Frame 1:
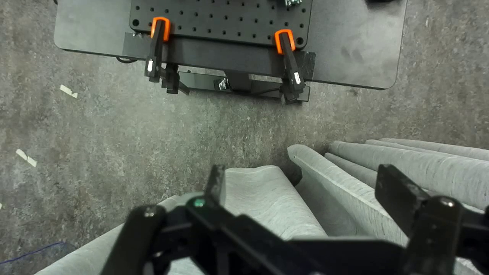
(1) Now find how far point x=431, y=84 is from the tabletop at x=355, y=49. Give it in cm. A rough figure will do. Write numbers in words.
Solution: One hundred seventeen centimetres.
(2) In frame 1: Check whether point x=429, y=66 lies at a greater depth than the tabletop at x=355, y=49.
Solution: Yes.
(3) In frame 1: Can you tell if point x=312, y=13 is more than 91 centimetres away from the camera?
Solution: No.
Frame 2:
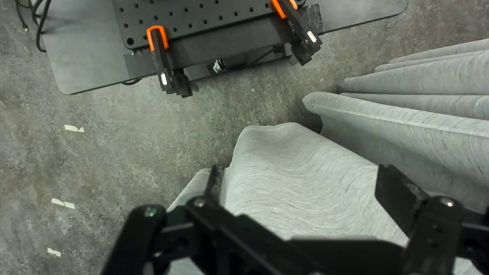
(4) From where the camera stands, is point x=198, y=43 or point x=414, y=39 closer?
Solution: Point x=198, y=43.
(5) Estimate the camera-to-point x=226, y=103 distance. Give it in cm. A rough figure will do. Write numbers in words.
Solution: One hundred forty centimetres.
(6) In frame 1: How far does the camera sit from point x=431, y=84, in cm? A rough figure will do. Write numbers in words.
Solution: One hundred thirty-nine centimetres.
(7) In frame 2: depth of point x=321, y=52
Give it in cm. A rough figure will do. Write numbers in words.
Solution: One hundred thirty-six centimetres.
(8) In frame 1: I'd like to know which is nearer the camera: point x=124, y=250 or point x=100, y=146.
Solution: Point x=124, y=250.
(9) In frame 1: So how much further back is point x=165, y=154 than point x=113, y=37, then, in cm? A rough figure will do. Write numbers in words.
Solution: Ninety-two centimetres.
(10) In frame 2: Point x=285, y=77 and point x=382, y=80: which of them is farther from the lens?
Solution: Point x=285, y=77.
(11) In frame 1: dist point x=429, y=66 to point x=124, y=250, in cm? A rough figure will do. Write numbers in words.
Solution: One hundred sixty-six centimetres.
